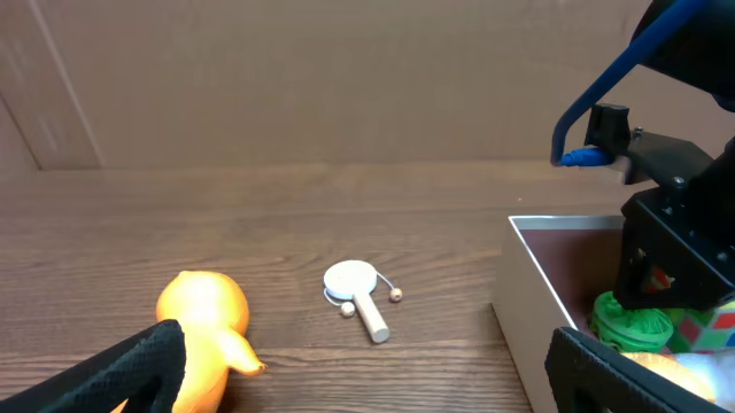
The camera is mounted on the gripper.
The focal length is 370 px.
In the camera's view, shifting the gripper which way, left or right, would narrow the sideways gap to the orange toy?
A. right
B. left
B.
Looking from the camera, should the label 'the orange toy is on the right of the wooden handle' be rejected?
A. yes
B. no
A.
